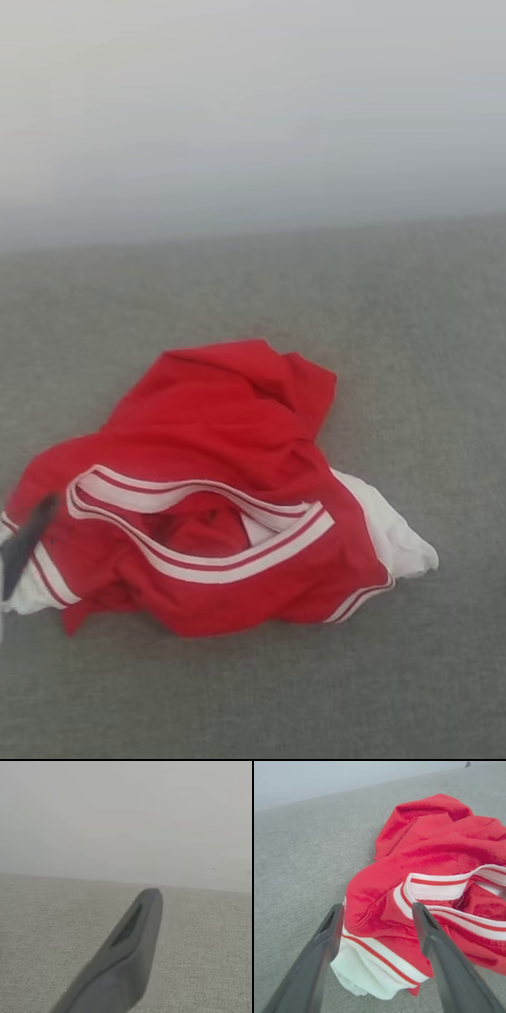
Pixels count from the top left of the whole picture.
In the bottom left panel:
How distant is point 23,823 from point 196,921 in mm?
377

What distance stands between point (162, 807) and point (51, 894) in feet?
0.805

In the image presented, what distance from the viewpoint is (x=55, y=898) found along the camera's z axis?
0.444 meters

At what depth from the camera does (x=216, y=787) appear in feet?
1.848

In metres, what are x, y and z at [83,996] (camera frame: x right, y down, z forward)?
(-0.008, 0.022, 0.081)

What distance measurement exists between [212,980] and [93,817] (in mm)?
386

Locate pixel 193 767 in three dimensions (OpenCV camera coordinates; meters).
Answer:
(0.105, -0.193, 0.553)

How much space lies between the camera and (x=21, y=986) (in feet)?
1.063

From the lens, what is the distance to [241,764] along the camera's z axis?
53.7cm

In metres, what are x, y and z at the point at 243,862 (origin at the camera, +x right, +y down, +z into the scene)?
(0.211, -0.042, 0.626)

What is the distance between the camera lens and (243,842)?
0.606m

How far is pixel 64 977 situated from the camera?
33.1 cm

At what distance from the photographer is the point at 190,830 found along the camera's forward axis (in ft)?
2.001

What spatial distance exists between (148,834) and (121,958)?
547 mm

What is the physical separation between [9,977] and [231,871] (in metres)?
0.427

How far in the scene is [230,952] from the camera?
1.154 ft

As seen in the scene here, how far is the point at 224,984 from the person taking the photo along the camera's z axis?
0.314 metres

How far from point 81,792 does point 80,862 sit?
128 millimetres
